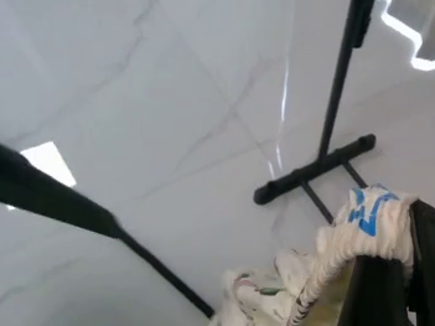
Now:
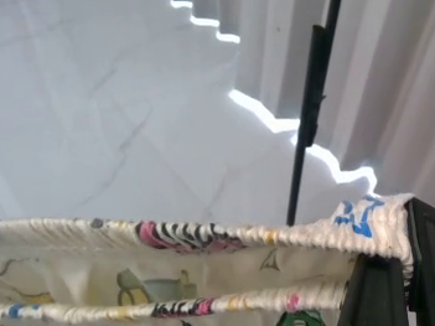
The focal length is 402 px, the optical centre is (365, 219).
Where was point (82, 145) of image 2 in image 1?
[92, 19]
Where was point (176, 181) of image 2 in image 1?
[199, 72]
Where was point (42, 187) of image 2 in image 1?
[50, 69]
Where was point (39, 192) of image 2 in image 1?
[46, 74]
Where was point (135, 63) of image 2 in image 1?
out of view
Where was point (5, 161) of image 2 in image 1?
[7, 32]
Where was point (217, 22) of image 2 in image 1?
out of view
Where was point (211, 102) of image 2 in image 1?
out of view
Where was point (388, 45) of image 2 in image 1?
out of view
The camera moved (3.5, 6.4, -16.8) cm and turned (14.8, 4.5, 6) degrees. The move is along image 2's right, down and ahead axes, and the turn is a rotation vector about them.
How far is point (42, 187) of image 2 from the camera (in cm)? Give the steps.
In image 1: (50, 69)
Lens distortion: too large to triangulate
Depth by eye ~ 126.4 cm
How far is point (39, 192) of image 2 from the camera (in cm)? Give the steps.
In image 1: (46, 74)
Lens distortion: too large to triangulate
Depth by eye ~ 125.0 cm
